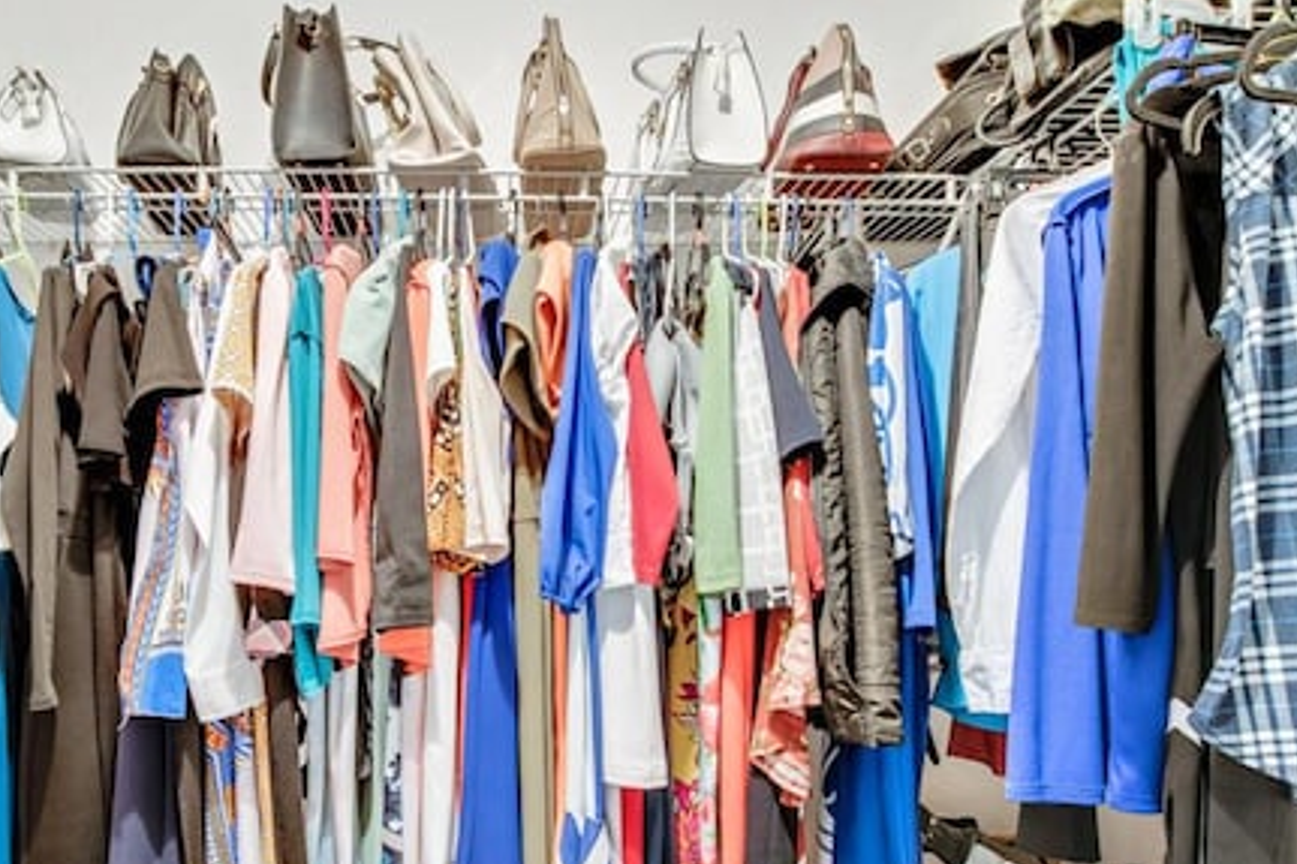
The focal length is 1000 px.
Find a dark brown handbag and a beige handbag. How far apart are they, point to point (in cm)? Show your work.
Dark brown handbag: at (311, 91), depth ≈ 122.7 cm
Beige handbag: at (558, 130), depth ≈ 126.3 cm
Difference in the image plane ≈ 30.6 cm
Depth difference = 126.3 - 122.7 = 3.6 cm
Total distance = √(difference in the image plane² + depth difference²) = √(30.6² + 3.6²) = 30.8 cm
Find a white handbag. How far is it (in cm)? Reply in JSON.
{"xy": [702, 115], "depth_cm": 125.3}
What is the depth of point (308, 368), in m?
1.12
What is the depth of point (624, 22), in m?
1.59
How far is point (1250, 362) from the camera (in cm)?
76.3
